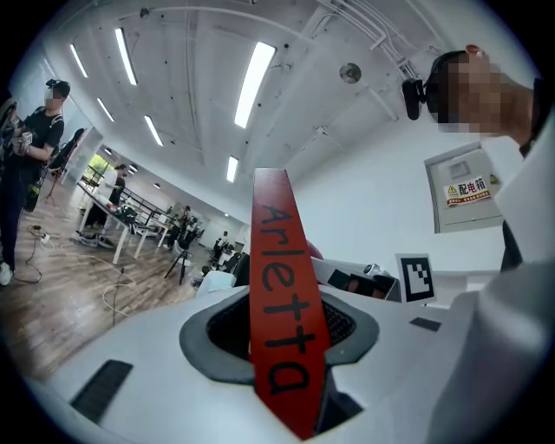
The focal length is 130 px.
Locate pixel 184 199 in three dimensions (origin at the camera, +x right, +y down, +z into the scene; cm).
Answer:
(-404.8, -91.6, 489.9)

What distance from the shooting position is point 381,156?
104.7 centimetres

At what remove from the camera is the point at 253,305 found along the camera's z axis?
76 millimetres

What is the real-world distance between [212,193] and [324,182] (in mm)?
4014

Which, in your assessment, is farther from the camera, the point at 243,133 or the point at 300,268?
the point at 243,133

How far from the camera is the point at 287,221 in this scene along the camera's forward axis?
0.111 metres

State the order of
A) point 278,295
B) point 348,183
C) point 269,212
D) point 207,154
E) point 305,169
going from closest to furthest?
point 278,295 → point 269,212 → point 348,183 → point 305,169 → point 207,154

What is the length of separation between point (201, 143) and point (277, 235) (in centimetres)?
442.1

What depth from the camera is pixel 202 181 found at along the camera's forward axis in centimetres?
426.9

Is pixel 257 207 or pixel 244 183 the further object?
pixel 244 183

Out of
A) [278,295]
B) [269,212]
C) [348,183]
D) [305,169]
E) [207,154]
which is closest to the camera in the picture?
[278,295]

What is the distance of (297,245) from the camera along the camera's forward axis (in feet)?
0.330

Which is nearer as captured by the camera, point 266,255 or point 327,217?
point 266,255

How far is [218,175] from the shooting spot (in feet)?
14.698

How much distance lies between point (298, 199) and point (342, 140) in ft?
4.162

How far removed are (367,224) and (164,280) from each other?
3251mm

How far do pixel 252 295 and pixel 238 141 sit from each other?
3398 mm

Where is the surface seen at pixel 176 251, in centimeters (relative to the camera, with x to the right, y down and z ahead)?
(-203.4, 61.6, 219.7)

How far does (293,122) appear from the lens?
1.855 m

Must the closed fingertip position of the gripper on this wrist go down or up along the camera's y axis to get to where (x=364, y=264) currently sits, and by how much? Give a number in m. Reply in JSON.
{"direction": "down", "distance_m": 0.287}

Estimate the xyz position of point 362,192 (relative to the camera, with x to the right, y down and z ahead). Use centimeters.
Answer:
(84.0, -29.3, 117.3)

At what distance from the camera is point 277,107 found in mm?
1697

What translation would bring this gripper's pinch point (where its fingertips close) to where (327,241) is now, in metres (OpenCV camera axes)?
(0.528, 0.171, 1.268)

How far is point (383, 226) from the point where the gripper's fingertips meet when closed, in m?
1.098

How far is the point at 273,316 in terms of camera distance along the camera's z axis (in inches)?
2.83

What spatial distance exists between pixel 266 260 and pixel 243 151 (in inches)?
137.36

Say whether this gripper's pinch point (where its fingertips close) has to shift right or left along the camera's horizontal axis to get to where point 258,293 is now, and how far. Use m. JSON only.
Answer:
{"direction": "left", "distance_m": 0.021}
